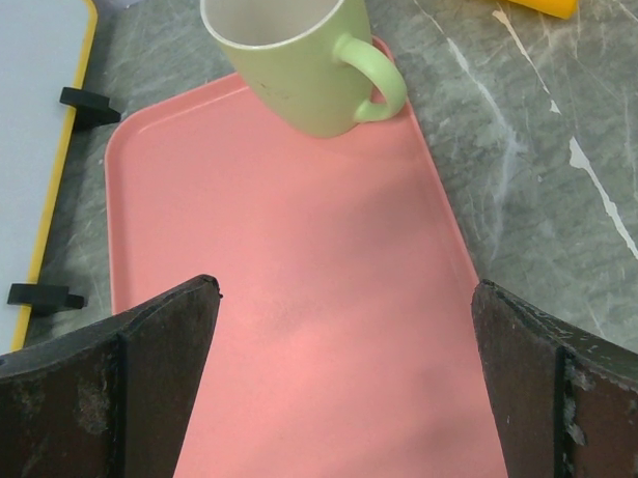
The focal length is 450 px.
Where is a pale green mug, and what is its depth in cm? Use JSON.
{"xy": [305, 48], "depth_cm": 21.1}
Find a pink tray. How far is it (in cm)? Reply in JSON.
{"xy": [341, 395], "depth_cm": 24.7}
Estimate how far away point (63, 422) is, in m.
0.073
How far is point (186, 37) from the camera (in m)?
0.370
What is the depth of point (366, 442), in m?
0.236
